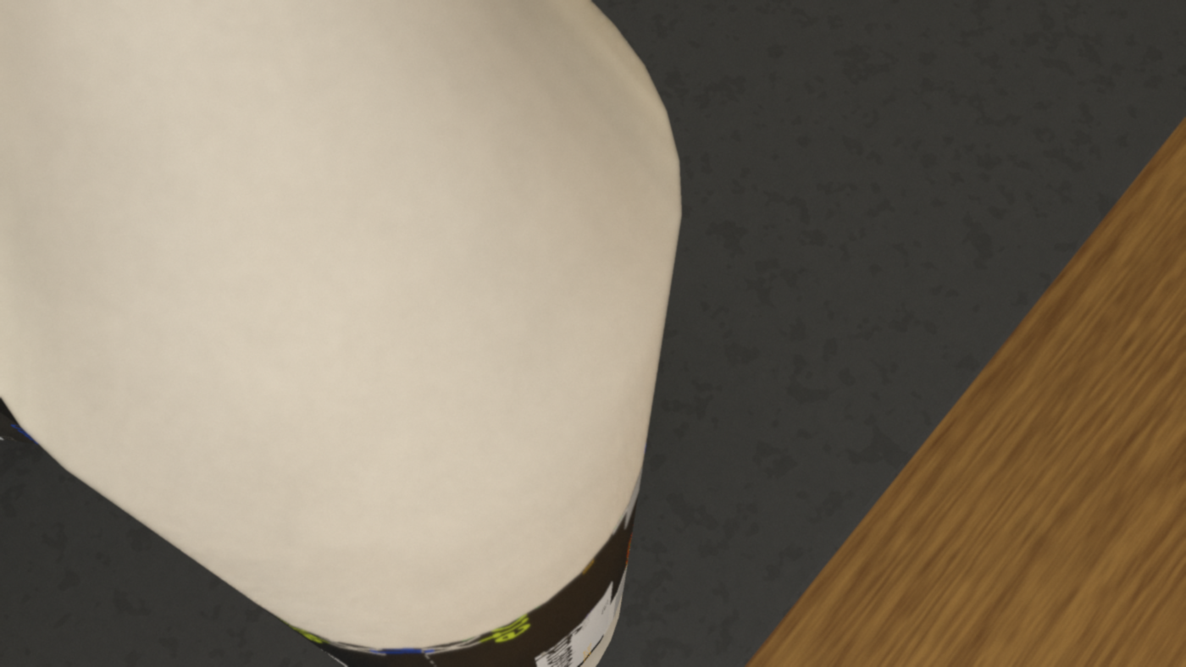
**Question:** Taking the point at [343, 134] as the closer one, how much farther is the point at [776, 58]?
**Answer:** 34.1 centimeters

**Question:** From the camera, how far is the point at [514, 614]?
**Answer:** 18.8 centimeters

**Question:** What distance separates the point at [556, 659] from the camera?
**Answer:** 25.8 centimeters

